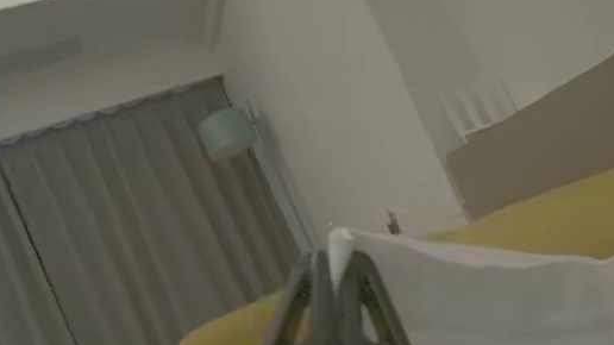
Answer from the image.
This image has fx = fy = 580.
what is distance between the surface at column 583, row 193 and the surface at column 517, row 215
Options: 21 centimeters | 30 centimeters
21 centimeters
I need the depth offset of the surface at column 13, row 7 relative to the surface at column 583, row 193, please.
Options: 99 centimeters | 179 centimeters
179 centimeters
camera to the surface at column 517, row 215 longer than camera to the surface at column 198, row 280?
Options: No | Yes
No
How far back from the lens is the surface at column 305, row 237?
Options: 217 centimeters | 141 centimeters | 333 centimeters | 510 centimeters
333 centimeters
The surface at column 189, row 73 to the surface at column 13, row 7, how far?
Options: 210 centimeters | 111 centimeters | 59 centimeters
111 centimeters
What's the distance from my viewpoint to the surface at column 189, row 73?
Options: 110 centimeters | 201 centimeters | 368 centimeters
368 centimeters
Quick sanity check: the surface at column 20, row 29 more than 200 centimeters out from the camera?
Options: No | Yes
Yes
